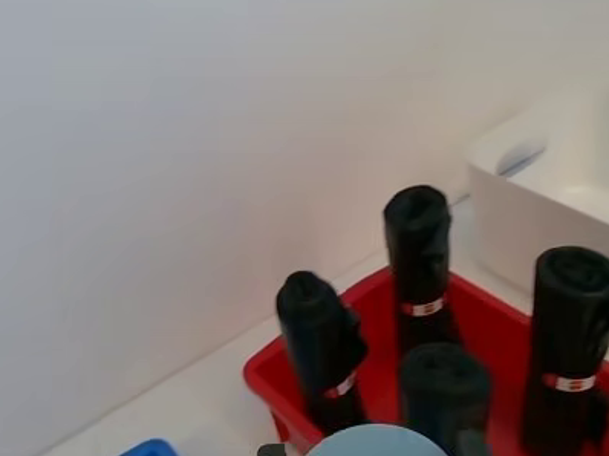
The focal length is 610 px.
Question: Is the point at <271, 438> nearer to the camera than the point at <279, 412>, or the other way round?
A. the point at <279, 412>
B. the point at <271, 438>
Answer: A

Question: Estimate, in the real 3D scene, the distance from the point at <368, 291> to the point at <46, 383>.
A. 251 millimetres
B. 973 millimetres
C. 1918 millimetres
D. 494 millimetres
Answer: A

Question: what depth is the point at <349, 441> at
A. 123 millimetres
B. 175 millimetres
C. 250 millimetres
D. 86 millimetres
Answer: B

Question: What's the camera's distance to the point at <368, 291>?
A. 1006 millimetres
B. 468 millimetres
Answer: B

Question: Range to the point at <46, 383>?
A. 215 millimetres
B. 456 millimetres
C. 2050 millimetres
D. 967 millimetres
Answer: B

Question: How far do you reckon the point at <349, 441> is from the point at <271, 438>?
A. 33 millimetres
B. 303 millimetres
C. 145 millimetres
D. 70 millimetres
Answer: B

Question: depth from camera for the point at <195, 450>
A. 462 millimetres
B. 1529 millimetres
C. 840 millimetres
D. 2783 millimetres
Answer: A

